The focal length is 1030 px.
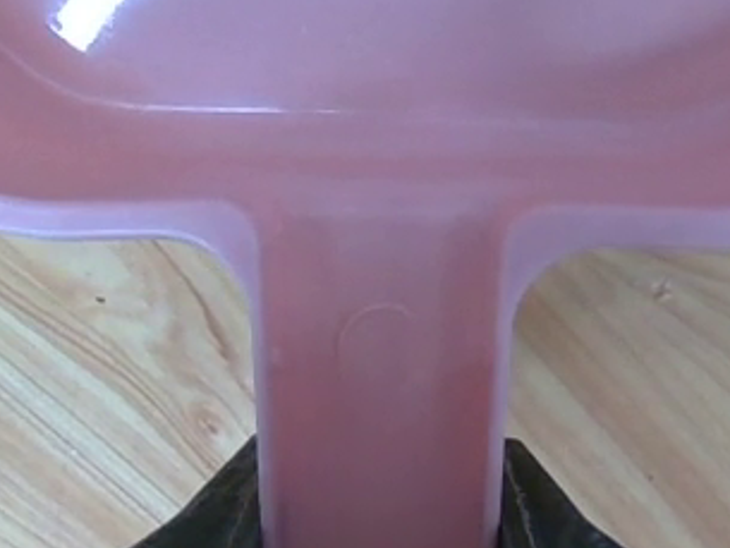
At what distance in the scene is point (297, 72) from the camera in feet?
0.440

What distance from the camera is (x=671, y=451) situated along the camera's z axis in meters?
0.171

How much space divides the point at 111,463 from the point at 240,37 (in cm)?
8.2

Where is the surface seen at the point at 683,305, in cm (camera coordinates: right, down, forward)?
(5.0, 0.5, 16.0)

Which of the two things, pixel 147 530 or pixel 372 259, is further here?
pixel 147 530

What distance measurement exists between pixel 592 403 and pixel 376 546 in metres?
0.069

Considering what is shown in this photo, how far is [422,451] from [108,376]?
78 millimetres

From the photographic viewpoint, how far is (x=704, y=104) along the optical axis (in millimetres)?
132

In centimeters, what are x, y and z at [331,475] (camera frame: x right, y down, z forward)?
(-0.4, 2.2, 11.0)

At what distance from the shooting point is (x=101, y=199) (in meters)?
0.109

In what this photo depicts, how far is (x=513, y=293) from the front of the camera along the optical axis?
108mm

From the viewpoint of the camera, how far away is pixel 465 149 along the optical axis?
127 mm

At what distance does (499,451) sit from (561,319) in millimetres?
56

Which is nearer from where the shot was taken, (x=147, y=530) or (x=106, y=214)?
(x=106, y=214)

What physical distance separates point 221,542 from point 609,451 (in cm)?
8.8

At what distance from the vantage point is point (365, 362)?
10.9 centimetres

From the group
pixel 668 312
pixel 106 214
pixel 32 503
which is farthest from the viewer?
pixel 32 503

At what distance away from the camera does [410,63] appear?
13.4 centimetres

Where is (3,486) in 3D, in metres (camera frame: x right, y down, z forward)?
(-0.064, 0.038, 0.181)

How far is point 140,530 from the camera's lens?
7.23 inches

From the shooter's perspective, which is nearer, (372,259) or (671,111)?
(372,259)

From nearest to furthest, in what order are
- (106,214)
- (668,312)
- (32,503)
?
(106,214)
(668,312)
(32,503)

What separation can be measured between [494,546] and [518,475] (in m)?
0.015
